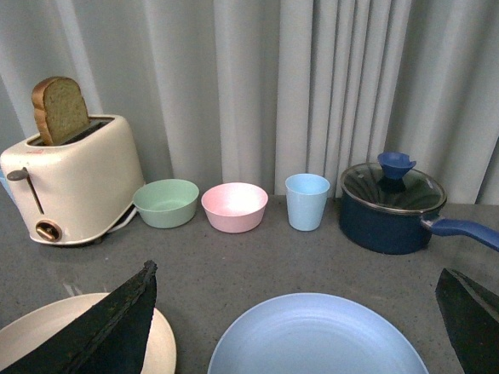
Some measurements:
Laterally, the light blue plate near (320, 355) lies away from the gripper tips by 0.053 meters right.
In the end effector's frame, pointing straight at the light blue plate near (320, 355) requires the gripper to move down.
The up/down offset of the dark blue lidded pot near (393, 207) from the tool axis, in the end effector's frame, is 0.190 meters down.
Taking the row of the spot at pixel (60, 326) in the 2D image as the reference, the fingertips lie above it.
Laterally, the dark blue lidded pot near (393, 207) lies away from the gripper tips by 0.181 meters right.
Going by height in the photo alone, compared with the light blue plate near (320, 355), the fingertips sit higher.
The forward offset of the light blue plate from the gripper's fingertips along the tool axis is 0.167 meters.
